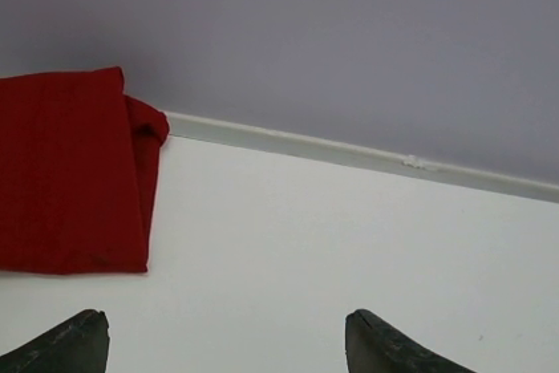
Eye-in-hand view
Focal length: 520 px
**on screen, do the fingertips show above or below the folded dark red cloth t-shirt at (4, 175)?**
The fingertips appear below the folded dark red cloth t-shirt at (4, 175) in the picture.

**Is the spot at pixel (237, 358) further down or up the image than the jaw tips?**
The spot at pixel (237, 358) is further down in the image.

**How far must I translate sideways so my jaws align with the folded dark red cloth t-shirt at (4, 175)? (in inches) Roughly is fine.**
8 in to the left to line up with the folded dark red cloth t-shirt.

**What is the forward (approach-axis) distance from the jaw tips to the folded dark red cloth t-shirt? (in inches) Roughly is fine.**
About 11 in.

